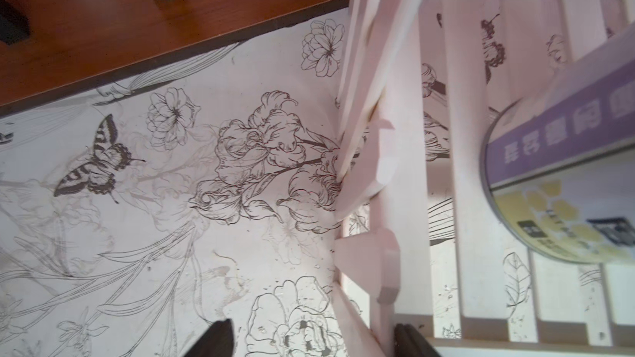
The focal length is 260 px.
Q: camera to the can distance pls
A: approximately 2.8 inches
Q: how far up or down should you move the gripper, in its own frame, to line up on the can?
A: up: 2.5 inches
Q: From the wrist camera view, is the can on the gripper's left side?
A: no
